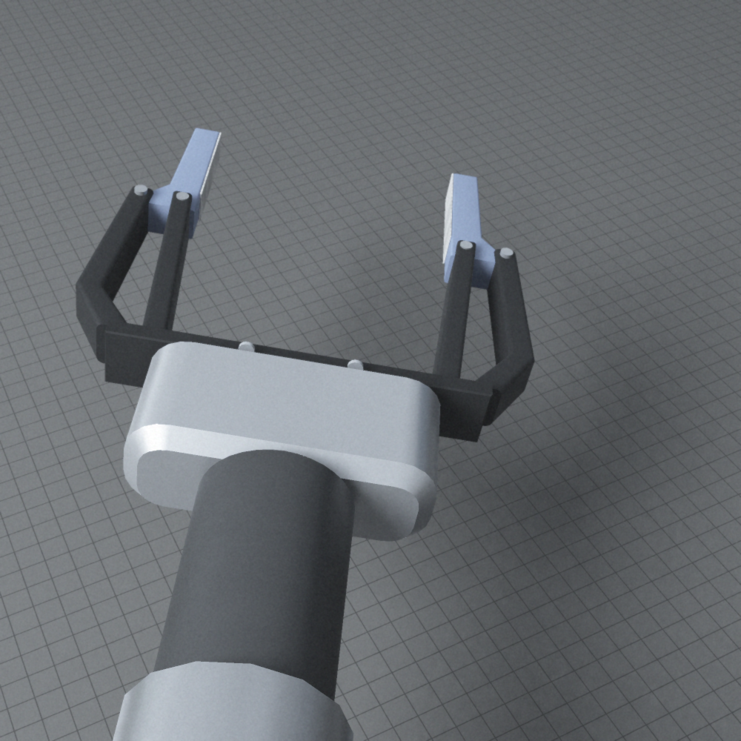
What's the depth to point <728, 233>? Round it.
roughly 59 cm
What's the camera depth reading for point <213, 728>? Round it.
roughly 25 cm
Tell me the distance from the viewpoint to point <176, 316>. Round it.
roughly 55 cm
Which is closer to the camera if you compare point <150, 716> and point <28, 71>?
point <150, 716>
